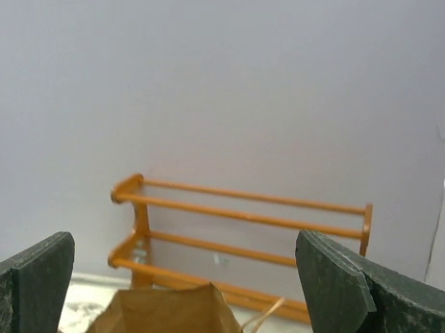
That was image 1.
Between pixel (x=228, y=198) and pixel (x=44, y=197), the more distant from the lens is pixel (x=44, y=197).
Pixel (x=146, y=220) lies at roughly 87.0cm from the camera.
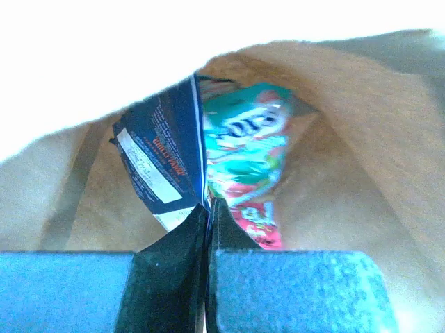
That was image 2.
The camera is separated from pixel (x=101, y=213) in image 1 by 90.8cm.
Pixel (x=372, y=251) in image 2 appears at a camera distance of 21.3cm.
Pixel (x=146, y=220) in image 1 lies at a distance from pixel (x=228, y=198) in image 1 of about 22.5cm.
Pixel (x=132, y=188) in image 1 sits 80.6cm from the camera.
